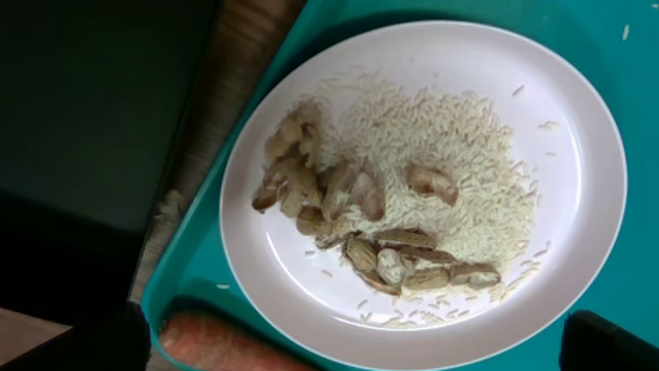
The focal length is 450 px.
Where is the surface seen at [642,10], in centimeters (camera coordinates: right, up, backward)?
(13.4, 7.5, -18.1)

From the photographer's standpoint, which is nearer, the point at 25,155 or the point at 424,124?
the point at 424,124

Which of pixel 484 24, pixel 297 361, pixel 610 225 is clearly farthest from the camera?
pixel 297 361

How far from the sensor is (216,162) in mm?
205

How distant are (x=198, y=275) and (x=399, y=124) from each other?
5.30 inches

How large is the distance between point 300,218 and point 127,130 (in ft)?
0.292

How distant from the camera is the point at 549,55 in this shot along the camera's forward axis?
6.78 inches

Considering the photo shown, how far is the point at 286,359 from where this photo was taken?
0.260 meters

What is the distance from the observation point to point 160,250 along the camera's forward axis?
9.58 inches

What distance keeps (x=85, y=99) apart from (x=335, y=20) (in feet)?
0.383

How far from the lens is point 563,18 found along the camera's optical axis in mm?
183

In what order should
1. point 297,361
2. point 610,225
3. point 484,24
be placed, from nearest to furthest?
1. point 484,24
2. point 610,225
3. point 297,361

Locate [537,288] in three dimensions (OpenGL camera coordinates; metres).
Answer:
(0.111, -0.055, -0.238)

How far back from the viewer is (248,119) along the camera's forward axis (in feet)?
0.588

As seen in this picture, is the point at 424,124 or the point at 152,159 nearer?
the point at 424,124

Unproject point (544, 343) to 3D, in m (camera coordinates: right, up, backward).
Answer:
(0.130, -0.095, -0.268)

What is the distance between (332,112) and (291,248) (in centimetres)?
7.5

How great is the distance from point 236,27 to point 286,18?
0.071 ft

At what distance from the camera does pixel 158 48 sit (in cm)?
19.5

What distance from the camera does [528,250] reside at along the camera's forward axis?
9.06 inches

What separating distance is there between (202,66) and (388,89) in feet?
0.265

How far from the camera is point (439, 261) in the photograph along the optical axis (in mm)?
212
